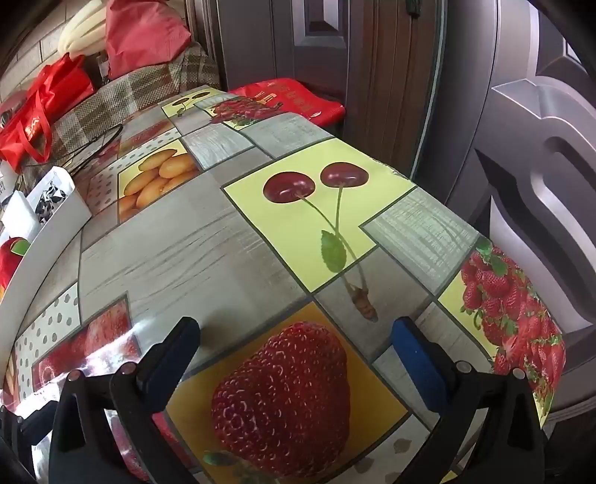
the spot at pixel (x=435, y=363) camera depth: 66 millimeters
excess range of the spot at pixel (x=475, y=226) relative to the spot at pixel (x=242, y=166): 142 millimeters
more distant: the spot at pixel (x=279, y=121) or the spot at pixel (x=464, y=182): The spot at pixel (x=464, y=182)
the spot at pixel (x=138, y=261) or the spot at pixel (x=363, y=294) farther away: The spot at pixel (x=138, y=261)
